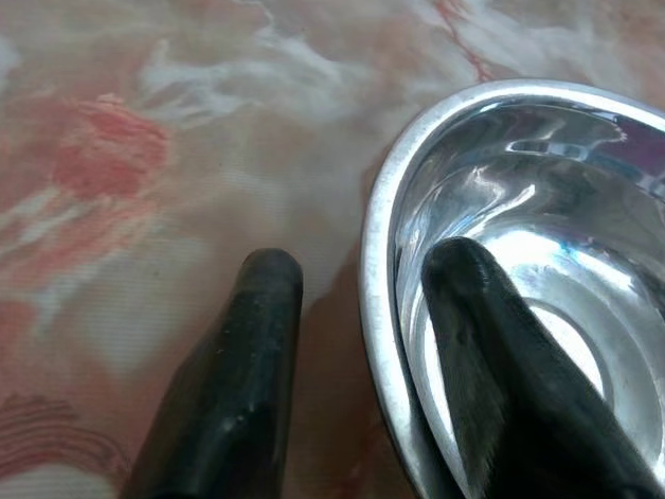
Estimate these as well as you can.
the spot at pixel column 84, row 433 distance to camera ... 10.0 centimetres
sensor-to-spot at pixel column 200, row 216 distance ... 13.6 centimetres
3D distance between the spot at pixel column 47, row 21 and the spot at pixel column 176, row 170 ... 8.7 centimetres
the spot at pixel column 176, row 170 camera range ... 14.3 centimetres
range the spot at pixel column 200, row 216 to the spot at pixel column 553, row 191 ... 12.0 centimetres
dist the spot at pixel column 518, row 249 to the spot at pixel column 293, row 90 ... 10.8 centimetres
